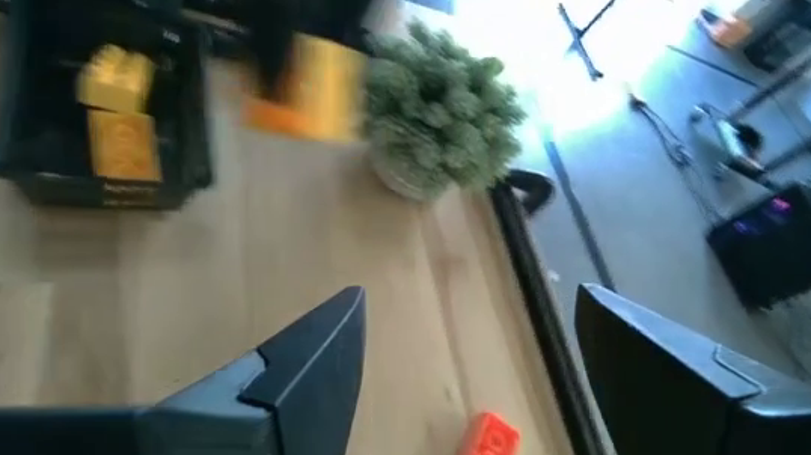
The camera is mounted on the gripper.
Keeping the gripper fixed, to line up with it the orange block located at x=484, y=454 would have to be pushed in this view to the left.
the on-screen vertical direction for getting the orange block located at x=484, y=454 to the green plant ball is up
